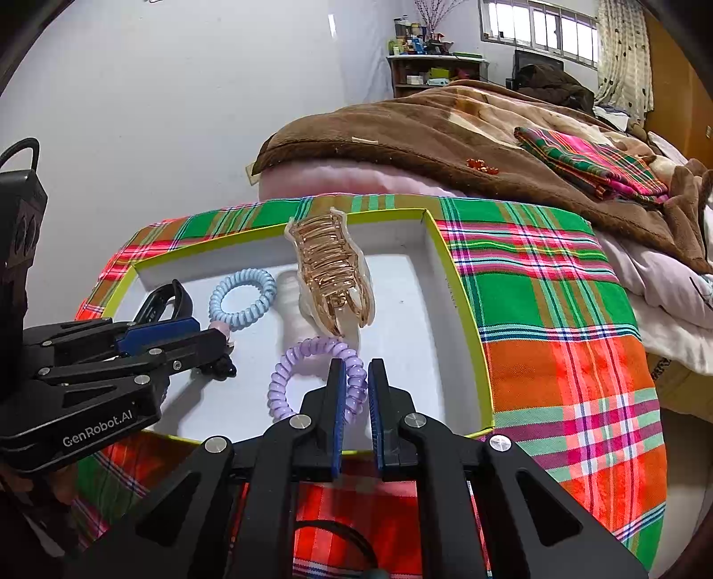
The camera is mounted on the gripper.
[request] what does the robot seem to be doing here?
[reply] It seems to be picking up or sorting hair accessories in a shallow tray.
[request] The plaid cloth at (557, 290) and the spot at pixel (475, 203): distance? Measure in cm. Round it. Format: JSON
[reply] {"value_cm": 12}
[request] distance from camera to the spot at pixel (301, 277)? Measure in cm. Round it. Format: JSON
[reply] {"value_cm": 13}
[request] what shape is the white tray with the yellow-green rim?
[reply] roughly rectangular
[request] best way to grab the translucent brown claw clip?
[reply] grip gently across its sides
